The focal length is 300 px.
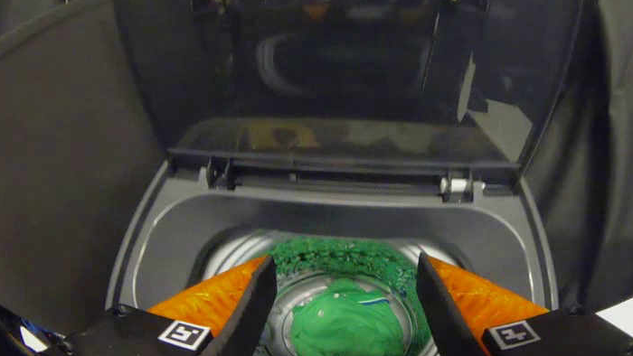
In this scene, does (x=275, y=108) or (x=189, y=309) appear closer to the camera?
(x=189, y=309)

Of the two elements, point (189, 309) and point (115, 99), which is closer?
point (189, 309)

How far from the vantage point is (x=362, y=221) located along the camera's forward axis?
282 mm

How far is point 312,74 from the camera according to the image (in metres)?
0.23

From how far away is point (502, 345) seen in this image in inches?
2.37

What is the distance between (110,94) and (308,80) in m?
0.21

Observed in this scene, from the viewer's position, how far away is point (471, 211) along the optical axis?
241mm

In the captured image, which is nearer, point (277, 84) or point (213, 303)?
point (213, 303)

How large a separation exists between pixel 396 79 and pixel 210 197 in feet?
0.74

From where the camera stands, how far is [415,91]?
23.0 centimetres

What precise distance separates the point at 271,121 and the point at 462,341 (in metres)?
0.26

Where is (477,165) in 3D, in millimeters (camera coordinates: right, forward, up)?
(164, 274, 11)

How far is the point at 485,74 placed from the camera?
20.3 centimetres

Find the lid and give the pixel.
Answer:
(346, 52)

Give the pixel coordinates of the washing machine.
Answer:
(328, 234)

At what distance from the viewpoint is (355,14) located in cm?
18.8

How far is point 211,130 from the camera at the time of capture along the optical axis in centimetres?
30.2

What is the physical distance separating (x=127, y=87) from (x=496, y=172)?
0.41 meters

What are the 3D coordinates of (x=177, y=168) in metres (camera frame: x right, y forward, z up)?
(-0.175, 0.345, 0.009)
